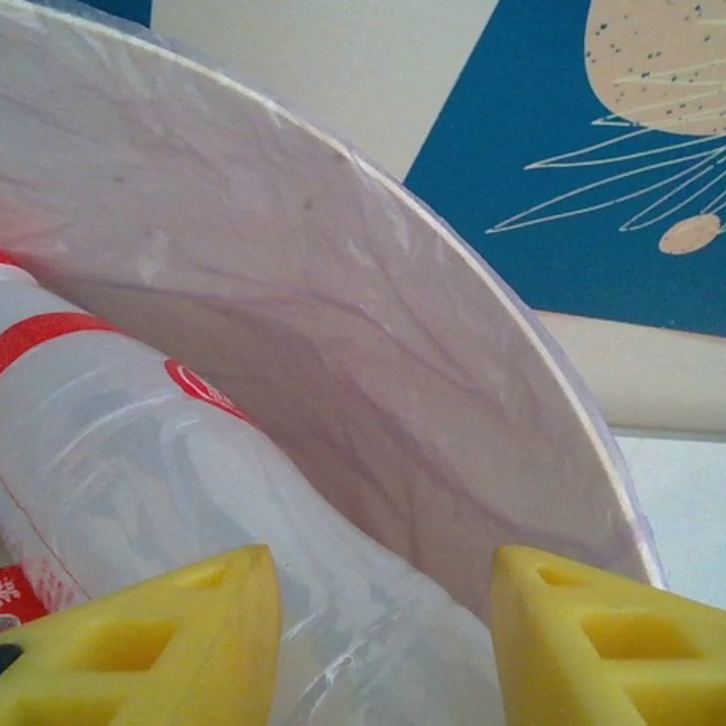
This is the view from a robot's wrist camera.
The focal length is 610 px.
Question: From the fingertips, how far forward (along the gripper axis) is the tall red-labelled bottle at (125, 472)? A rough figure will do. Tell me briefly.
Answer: Roughly 27 mm ahead of the tips.

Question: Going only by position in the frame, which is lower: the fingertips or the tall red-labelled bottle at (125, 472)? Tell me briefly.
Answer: The fingertips are lower in the frame.

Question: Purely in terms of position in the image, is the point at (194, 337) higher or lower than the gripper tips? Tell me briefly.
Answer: In the image, the point at (194, 337) appears higher than the gripper tips.

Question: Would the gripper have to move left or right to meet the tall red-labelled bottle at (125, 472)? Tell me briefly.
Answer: I'd say left.

